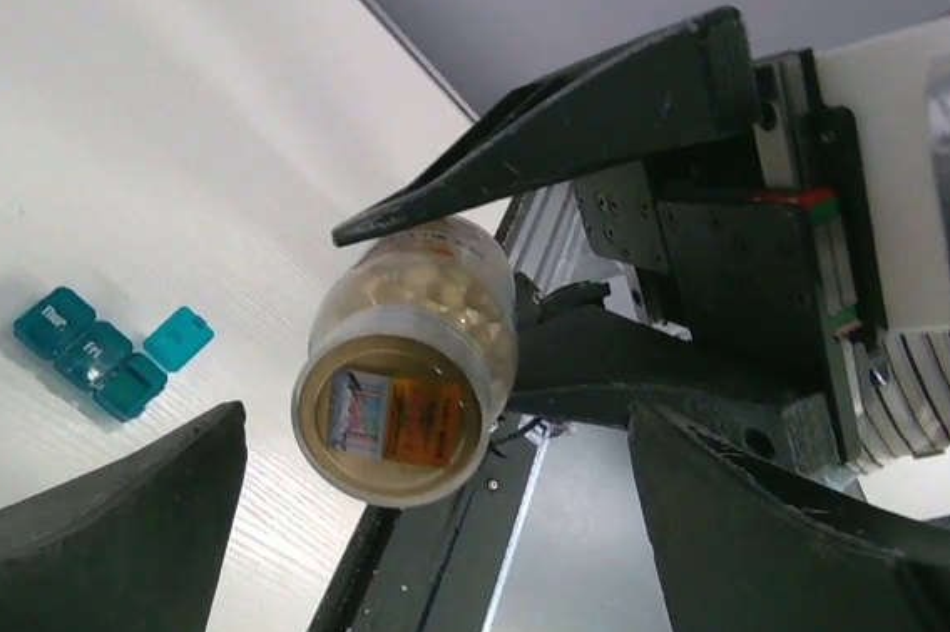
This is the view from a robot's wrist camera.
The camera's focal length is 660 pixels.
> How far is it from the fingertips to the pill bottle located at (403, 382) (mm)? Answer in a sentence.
The pill bottle located at (403, 382) is located 24 millimetres from the end effector's fingertips.
